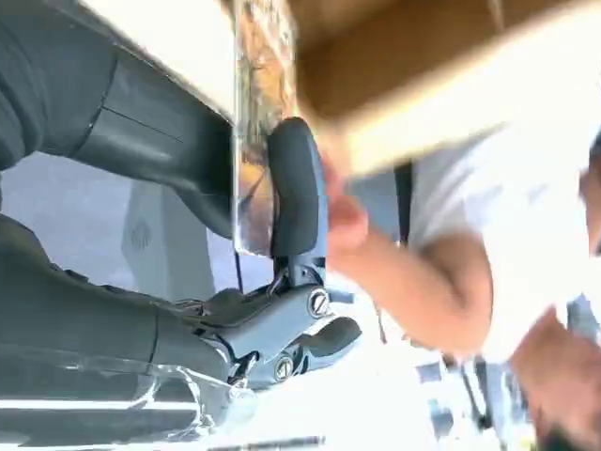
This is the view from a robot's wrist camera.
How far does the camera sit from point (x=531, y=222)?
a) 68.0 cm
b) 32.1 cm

a

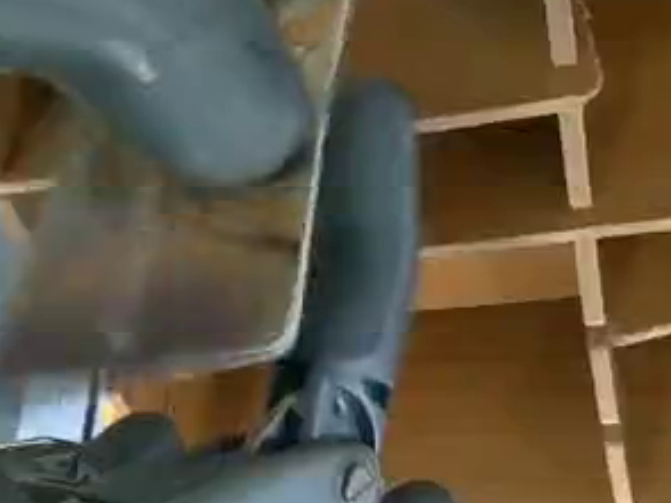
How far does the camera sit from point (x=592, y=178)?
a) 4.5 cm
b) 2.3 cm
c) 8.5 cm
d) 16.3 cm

d

